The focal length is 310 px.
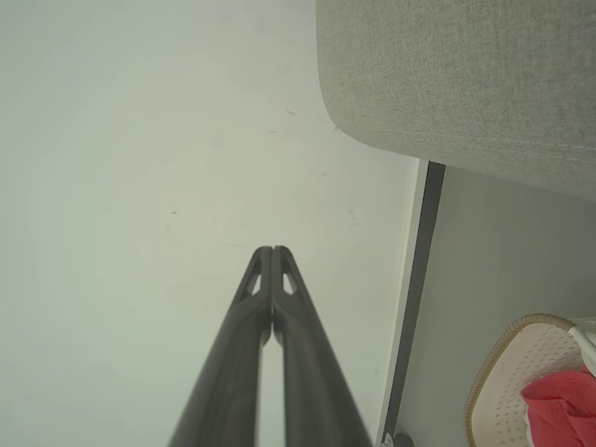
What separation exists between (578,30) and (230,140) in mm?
529

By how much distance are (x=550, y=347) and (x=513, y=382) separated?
7.9cm

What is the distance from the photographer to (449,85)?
0.19m

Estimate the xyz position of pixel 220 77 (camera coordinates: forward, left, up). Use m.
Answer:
(0.544, 0.139, 0.257)

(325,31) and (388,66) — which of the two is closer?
(388,66)

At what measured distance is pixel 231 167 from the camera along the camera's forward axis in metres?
0.60

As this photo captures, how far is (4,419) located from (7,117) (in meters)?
0.79

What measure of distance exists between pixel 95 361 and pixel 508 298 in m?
0.91

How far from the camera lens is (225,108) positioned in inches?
22.12

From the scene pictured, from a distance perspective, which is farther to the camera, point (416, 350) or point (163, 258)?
point (416, 350)

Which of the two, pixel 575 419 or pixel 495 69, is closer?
pixel 495 69

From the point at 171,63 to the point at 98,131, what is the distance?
0.588ft

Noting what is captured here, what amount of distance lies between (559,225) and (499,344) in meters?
0.21

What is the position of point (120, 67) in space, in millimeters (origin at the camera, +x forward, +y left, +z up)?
(509, 301, 264)

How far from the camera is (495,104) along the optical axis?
163mm

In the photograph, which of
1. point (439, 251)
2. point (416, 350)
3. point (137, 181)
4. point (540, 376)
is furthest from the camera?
point (416, 350)

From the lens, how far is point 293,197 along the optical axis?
64.1 centimetres

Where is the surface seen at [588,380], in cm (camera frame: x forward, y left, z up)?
(36.4, -37.0, -19.9)

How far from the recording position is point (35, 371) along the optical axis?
2.179ft

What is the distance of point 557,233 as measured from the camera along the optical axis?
1.491ft

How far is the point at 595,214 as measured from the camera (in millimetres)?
403

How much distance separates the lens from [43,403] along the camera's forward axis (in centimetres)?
69.6

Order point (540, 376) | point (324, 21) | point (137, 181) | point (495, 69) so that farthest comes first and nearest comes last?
point (137, 181), point (540, 376), point (324, 21), point (495, 69)
